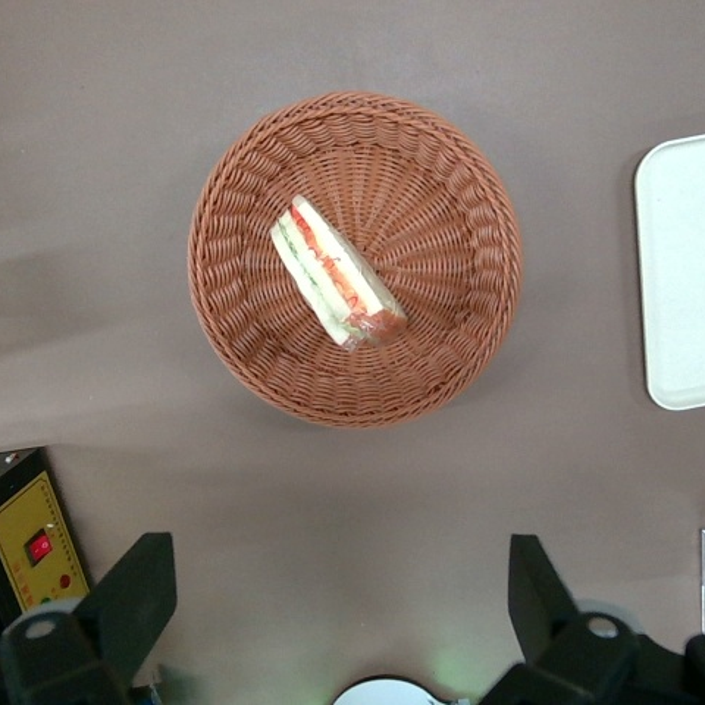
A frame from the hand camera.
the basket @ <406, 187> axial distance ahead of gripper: 38.7 cm.
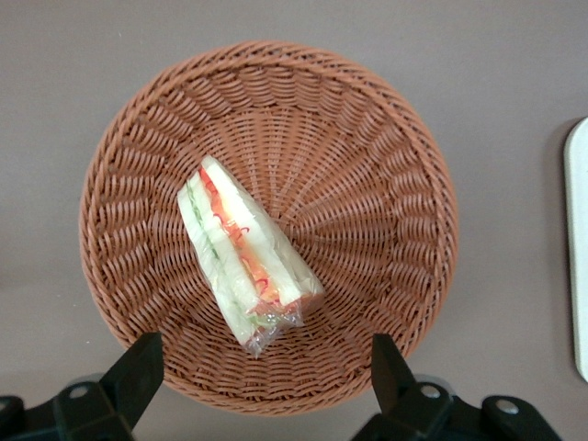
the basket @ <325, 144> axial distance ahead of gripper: 16.2 cm.
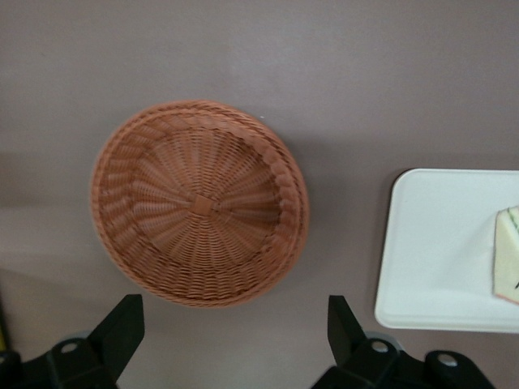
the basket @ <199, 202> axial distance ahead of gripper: 30.2 cm.
